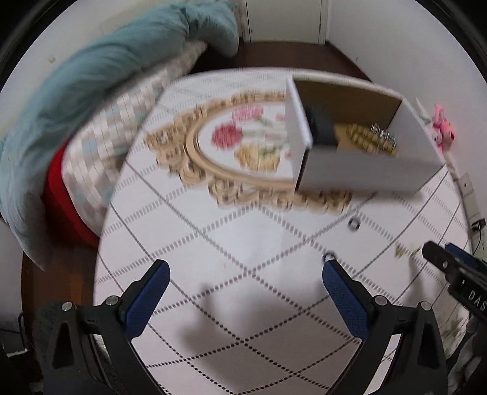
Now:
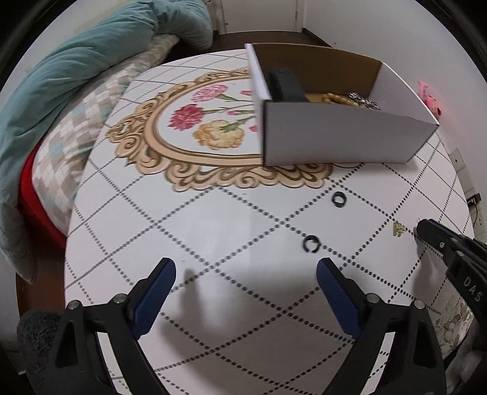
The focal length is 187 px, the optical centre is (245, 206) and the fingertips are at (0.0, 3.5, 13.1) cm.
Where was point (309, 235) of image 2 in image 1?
[328, 251]
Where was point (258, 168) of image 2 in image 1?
[291, 192]
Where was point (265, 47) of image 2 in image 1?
[305, 85]
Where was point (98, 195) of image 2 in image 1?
[139, 199]
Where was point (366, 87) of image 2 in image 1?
[386, 119]
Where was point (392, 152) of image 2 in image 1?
[403, 185]
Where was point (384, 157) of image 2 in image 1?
[396, 188]
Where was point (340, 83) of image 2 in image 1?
[364, 116]
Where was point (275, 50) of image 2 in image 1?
[313, 87]
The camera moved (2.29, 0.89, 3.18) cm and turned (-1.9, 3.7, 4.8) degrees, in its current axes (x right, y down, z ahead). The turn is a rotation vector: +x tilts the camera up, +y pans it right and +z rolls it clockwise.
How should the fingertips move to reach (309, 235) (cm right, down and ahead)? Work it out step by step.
In image 1: (328, 251)
Lens distortion: small
With the camera's turn undone = (328, 251) rotated by (1.9, -3.7, -4.8) degrees = (317, 237)
Shift in x = 317 − 309 = 8 px, too small to triangulate
Depth ≈ 13.9 cm
Right of the camera ≈ 5.0 cm
Down from the camera ≈ 2.3 cm
Offset = (right, down, depth) − fingertips = (5.0, 2.3, 13.9) − (0.0, 3.5, 13.1) = (5.0, -1.2, 0.8) cm
Between the fingers? no
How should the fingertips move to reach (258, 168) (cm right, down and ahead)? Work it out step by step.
In image 1: (291, 192)
Lens distortion: small
With the camera's turn undone = (291, 192) rotated by (1.9, -3.7, -4.8) degrees = (277, 183)
Shift in x = 277 − 258 = 19 px
Pixels from centre = 277 − 245 = 32 px
Depth = (focal length × move right − pixels from centre × move ahead) ÷ shift = (187 × 2.29 − 32 × 3.18) ÷ 19 = (428.23 − 101.76) ÷ 19 = 326.47 ÷ 19 = 17.2 cm
Right of the camera = (x − centre x) × depth ÷ focal length = (258 − 245) × 17.2 ÷ 187 = 1.2 cm
Down from the camera = (y − centre y) × depth ÷ focal length = (168 − 206) × 17.2 ÷ 187 = -3.5 cm
Offset = (right, down, depth) − fingertips = (1.2, -3.5, 17.2) − (0.0, 3.5, 13.1) = (1.2, -7.0, 4.1) cm
Between the fingers? no
